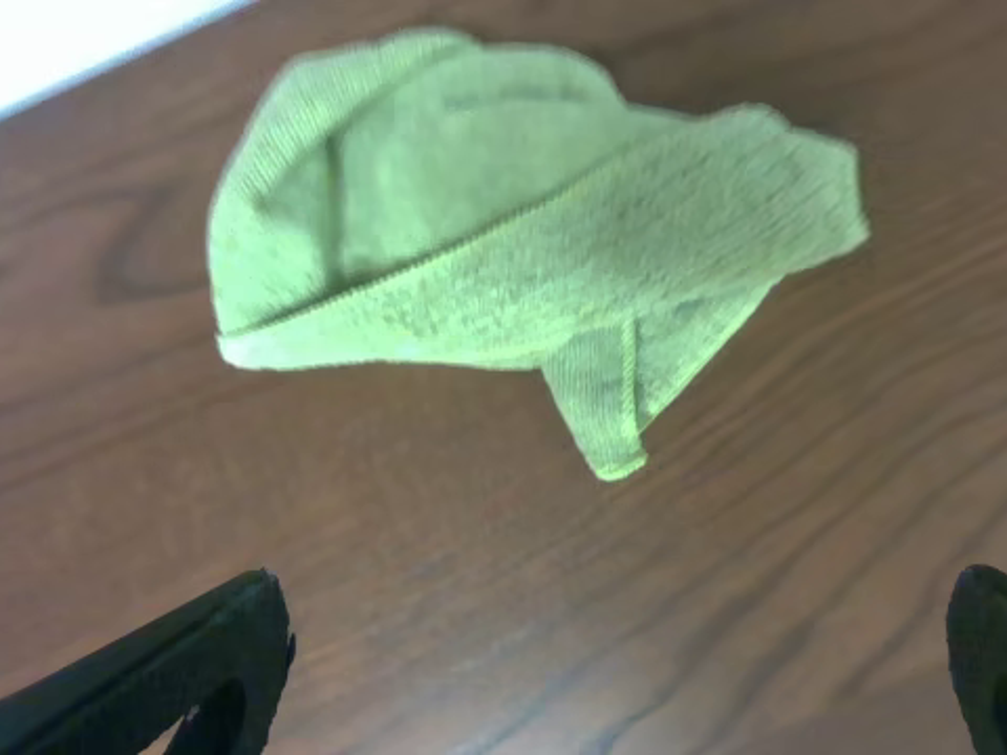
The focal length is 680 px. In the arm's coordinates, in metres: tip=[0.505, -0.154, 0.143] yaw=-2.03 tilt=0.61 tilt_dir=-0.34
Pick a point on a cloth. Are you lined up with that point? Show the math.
Cloth: at (479, 219)
Going straight down, the gripper lands at: (640, 546)
Error right in the picture ≈ -0.054 m
Error up in the picture ≈ 0.109 m
Picture right, in the arm's axes = (cos(yaw), sin(yaw)) = (cos(-2.03), sin(-2.03)) = (-0.443, -0.896)
Picture up, in the arm's axes = (-sin(yaw), cos(yaw)) = (0.896, -0.443)
Move = error right * picture right + error up * picture up = -0.054 * (-0.443, -0.896) + 0.109 * (0.896, -0.443) = (0.122, 0.000) m
Goal = tip + move = (0.505, -0.154) + (0.122, 0.000) = (0.627, -0.154) m
Distance to move = sqrt(0.122^2 + 0.000^2) = 0.122 m
Lined up (within 0.02 m)? 0.122 >= 0.02, so no
